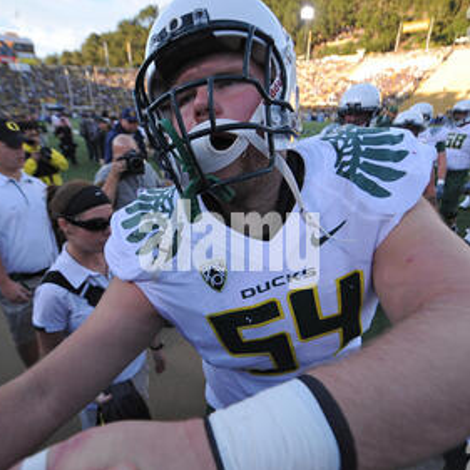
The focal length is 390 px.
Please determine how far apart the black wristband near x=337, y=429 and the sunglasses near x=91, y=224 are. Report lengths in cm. Approx. 83.9 cm.
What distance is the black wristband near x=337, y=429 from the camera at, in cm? Approx. 28.7 cm.
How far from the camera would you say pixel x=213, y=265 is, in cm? Approx. 52.1 cm.
